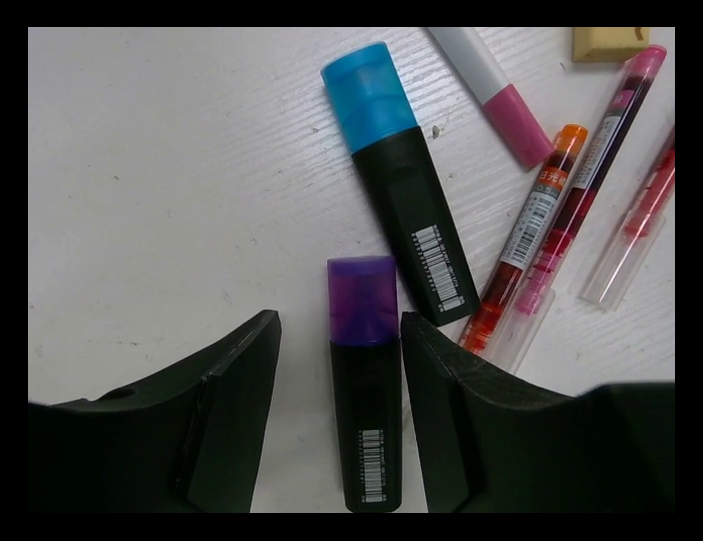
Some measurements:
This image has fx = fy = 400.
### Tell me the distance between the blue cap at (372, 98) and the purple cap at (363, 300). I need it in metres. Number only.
0.072

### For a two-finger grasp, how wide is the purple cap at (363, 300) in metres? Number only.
0.025

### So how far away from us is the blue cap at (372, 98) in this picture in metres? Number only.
0.138

